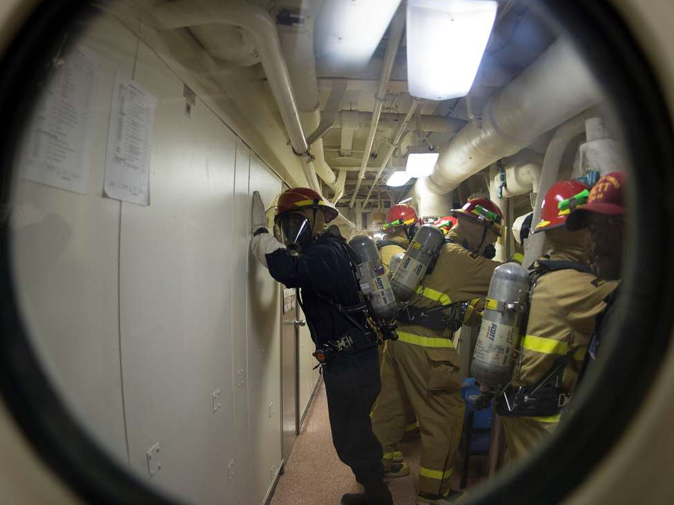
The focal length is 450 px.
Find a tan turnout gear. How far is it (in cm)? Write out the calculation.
Position in the image: (429, 371)
Opposite edges: (418, 488), (453, 243)
Size in the image = √((453 − 418)² + (488 − 243)²) = 247 px
True size ≈ 138.8 cm
Depth = focal length × true size ÷ size in the image = 450 × 138.8 ÷ 247 = 252.9 cm
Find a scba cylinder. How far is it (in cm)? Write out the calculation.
Position in the image: (501, 325)
Opposite edges: (486, 385), (515, 263)
Size in the image = √((515 − 486)² + (385 − 263)²) = 125 px
True size ≈ 50.4 cm
Depth = focal length × true size ÷ size in the image = 450 × 50.4 ÷ 125 = 181.4 cm
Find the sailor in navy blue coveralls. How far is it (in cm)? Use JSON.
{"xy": [331, 337], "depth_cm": 225.3}
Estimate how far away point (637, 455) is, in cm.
65.2
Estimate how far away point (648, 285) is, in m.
0.676
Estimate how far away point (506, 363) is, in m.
1.821
